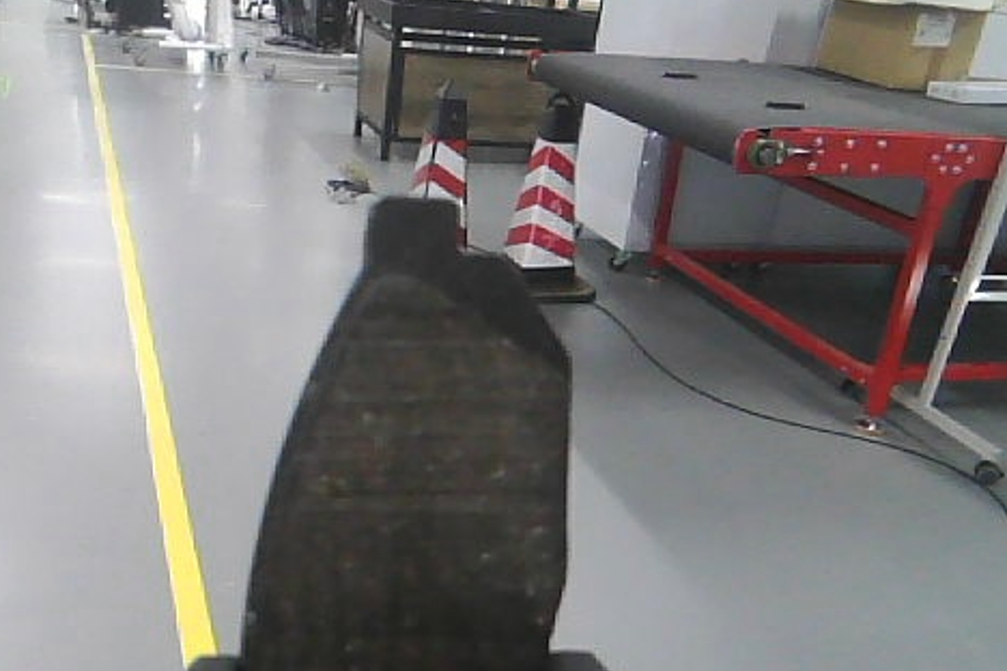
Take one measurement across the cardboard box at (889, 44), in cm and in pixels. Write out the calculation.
Physical size ≈ 50.8 cm
Opposite edges: (823, 37), (973, 53)
Size in the image = √((973 − 823)² + (53 − 37)²) = 151 px
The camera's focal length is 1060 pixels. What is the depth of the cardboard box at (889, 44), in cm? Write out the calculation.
Depth = focal length × physical size / size in the image = 1060 × 50.8 / 151 = 356.6 cm
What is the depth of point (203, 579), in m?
1.943
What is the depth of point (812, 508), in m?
2.447
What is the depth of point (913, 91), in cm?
324.1
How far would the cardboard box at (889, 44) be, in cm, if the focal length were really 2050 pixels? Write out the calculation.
Depth = focal length × physical size / size in the image = 2050 × 50.8 / 151 = 689.7 cm
